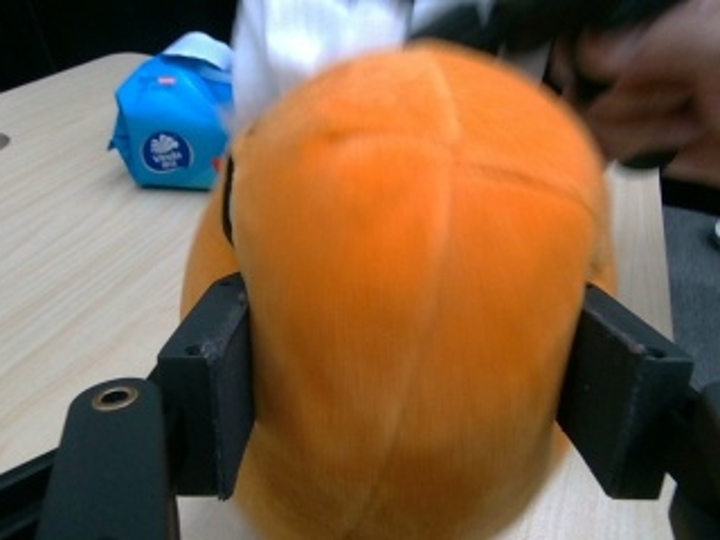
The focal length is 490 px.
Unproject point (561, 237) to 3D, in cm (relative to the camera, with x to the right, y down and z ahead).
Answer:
(3.0, -0.5, 7.4)

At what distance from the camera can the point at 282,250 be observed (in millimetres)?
74

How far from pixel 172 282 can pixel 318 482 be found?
0.22 m

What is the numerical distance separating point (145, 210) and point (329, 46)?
0.24 metres

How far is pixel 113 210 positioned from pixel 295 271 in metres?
0.30

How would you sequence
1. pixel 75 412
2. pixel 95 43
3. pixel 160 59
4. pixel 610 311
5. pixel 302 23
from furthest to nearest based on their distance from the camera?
pixel 95 43 → pixel 160 59 → pixel 302 23 → pixel 610 311 → pixel 75 412

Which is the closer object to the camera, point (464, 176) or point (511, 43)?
point (464, 176)

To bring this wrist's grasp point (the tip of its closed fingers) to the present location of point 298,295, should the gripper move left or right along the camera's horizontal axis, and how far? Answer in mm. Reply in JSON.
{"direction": "left", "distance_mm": 18}

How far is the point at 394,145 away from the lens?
2.84 inches

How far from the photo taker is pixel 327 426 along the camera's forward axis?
75mm

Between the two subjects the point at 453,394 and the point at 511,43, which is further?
the point at 511,43

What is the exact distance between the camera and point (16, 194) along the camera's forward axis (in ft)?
1.11

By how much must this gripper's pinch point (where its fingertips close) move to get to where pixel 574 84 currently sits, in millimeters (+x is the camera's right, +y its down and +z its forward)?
(63, -69, 49)

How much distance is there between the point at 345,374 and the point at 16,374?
218mm

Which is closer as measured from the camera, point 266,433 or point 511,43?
point 266,433

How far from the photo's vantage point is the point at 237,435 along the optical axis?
76 millimetres

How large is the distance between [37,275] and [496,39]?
0.27 meters

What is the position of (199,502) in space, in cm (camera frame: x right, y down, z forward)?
(-6.0, 8.8, 18.2)

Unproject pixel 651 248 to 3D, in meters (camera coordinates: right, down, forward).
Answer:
(0.187, -0.014, 0.313)

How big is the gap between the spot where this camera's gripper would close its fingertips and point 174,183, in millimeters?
273

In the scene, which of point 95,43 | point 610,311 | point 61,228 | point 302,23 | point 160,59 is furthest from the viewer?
point 95,43

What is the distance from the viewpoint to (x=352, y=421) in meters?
0.07

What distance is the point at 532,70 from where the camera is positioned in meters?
0.14

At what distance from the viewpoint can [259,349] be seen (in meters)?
0.08

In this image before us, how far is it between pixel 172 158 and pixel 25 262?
108 millimetres

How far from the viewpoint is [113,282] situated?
0.27m

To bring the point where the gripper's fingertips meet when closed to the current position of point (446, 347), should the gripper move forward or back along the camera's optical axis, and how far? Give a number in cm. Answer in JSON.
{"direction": "back", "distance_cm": 4.2}
